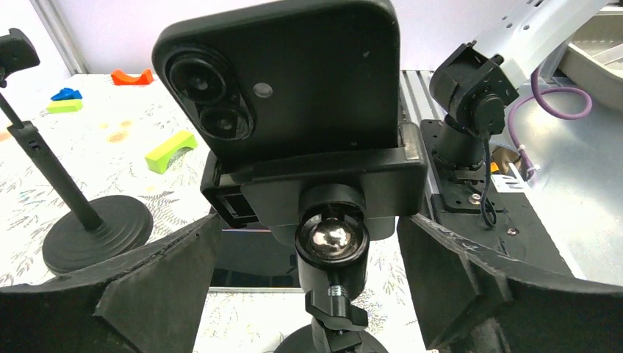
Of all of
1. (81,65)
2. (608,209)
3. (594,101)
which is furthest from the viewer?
(81,65)

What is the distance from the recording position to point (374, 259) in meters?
0.34

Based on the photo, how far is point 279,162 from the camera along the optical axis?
0.12m

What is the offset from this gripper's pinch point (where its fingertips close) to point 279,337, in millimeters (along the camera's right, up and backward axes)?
(-28, -123, -134)

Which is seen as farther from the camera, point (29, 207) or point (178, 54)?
point (29, 207)

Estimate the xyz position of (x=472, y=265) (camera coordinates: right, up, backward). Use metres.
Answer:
(0.042, -0.023, -0.083)

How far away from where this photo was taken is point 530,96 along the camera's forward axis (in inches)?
21.95

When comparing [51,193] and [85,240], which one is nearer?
[85,240]

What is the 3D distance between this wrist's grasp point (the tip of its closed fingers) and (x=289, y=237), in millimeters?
17

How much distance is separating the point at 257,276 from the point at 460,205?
25.4 centimetres

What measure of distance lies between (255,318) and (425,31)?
62.5cm

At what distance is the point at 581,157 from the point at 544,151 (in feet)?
0.16

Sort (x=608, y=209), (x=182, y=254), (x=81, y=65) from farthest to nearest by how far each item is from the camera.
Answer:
(x=81, y=65), (x=608, y=209), (x=182, y=254)

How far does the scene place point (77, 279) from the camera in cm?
7.0

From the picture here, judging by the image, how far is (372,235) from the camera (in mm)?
157

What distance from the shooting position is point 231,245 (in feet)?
1.15

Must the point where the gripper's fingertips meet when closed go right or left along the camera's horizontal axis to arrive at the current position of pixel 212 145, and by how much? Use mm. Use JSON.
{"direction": "left", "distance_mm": 35}

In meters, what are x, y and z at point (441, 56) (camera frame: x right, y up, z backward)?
(0.278, 0.265, -0.677)

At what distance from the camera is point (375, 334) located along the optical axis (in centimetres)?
28.2

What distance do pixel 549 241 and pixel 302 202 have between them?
1.162 feet

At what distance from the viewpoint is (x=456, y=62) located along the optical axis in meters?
0.37

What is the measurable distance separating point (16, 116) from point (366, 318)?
1.064ft

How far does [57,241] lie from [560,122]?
0.74 m

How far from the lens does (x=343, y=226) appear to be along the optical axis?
113mm

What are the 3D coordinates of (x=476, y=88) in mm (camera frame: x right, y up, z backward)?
(177, 99, -340)

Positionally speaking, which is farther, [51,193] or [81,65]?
[81,65]

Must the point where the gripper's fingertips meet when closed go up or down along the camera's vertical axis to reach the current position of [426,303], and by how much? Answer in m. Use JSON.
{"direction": "down", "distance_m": 0.025}
